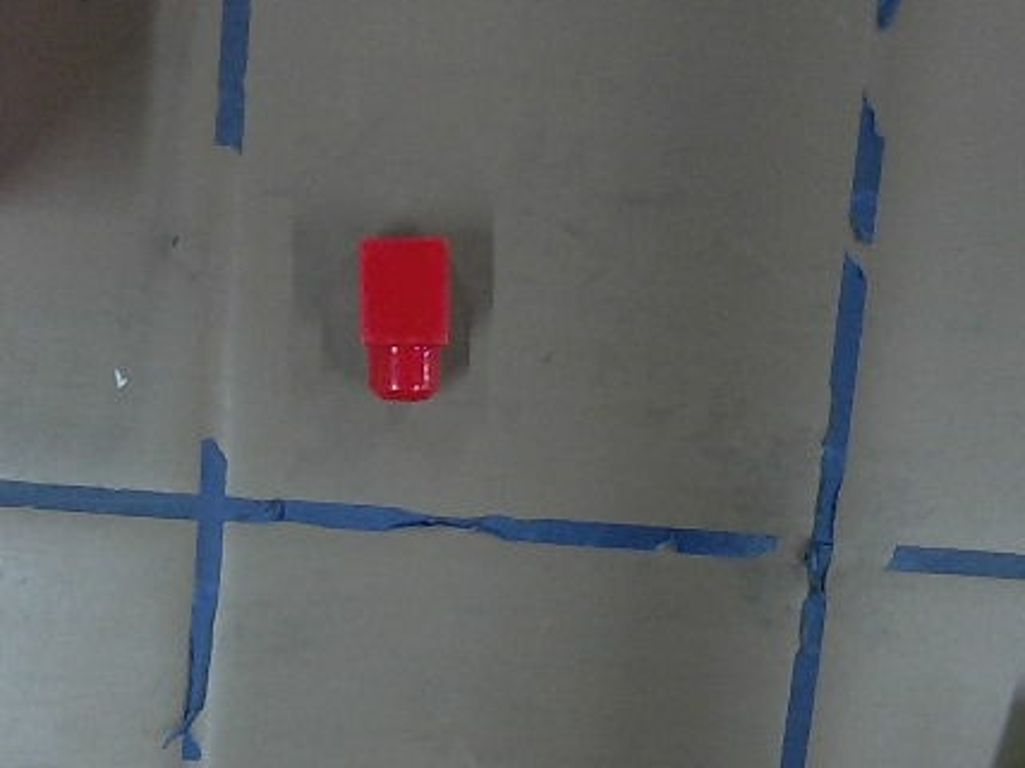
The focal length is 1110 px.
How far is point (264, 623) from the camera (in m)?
0.438
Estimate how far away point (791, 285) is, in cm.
42.6
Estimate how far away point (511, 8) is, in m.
0.410
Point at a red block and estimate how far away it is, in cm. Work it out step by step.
Location: (408, 288)
Opposite edges: (405, 238), (405, 400)
Size in pixels = 400 - 238 = 162 px
Physical size: about 5.8 cm
Depth = focal length * physical size / size in pixels = 1110 * 5.8 / 162 = 39.7 cm
